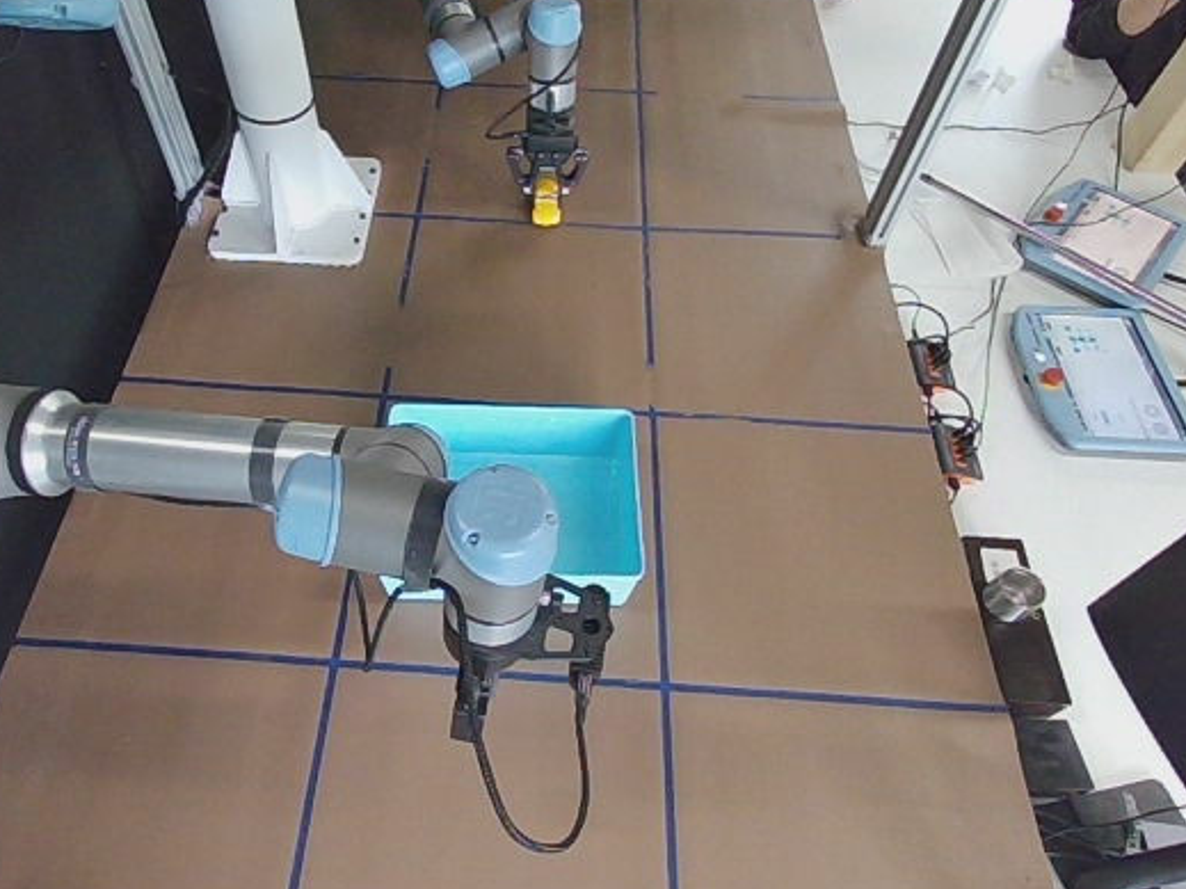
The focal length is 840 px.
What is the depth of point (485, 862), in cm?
89.8
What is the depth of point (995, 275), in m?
1.544
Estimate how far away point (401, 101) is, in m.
1.679
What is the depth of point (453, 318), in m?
1.344
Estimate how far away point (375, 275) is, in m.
1.399
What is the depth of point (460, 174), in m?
1.552
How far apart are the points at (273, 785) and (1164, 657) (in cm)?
98.4
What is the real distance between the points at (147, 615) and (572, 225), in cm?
91.6
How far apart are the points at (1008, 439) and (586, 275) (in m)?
0.720
